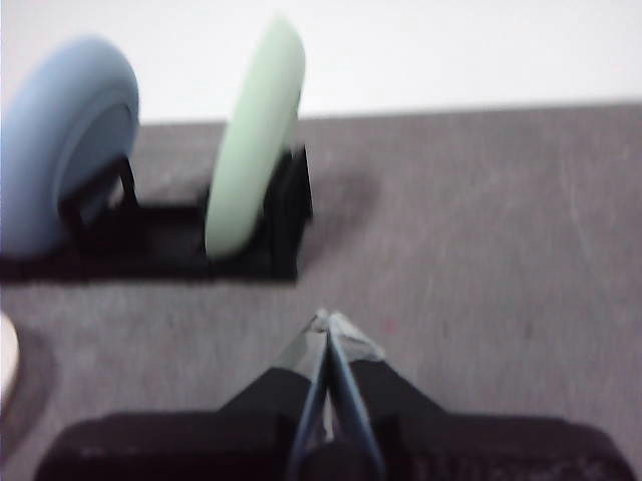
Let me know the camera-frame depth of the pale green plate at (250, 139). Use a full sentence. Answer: Seen from the camera, the pale green plate at (250, 139) lies at a depth of 27.9 centimeters.
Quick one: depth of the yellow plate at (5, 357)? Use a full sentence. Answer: Judging by eye, the yellow plate at (5, 357) is 28.3 centimeters from the camera.
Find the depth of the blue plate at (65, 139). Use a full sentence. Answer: Measured from the camera, the blue plate at (65, 139) is 32.1 centimeters away.
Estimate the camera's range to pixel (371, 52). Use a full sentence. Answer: Pixel (371, 52) lies at roughly 69.6 centimeters from the camera.
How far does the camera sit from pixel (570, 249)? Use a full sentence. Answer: Judging by eye, pixel (570, 249) is 37.2 centimeters from the camera.
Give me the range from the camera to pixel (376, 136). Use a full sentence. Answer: From the viewpoint of this photo, pixel (376, 136) is 64.3 centimeters away.
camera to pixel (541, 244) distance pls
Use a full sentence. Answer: Pixel (541, 244) is at a depth of 38.1 centimeters.
